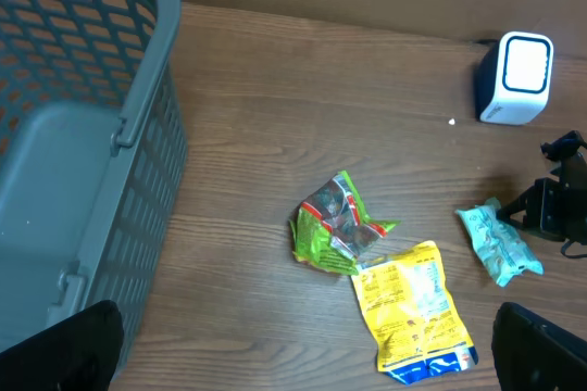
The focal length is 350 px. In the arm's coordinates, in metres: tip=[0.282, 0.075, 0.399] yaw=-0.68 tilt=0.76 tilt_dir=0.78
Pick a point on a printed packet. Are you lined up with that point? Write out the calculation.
Printed packet: at (415, 325)
Spot straight below the gripper: (269, 309)
Offset right in the image ≈ 0.198 m
Offset up in the image ≈ -0.020 m
Image right, in the arm's axes = (cos(yaw), sin(yaw)) = (cos(-0.68), sin(-0.68)) = (0.778, -0.629)
Image up, in the arm's axes = (-sin(yaw), cos(yaw)) = (0.629, 0.778)
Move = offset right × image right + offset up × image up = 0.198 × (0.778, -0.629) + (-0.020) × (0.629, 0.778) = (0.141, -0.140) m
Target = tip + move = (0.282, 0.075) + (0.141, -0.140) = (0.423, -0.065) m
Length of the move = √(0.141² + (-0.140)²) = 0.199 m
Lined up (within 0.02 m)? 0.199 ≥ 0.02, so no
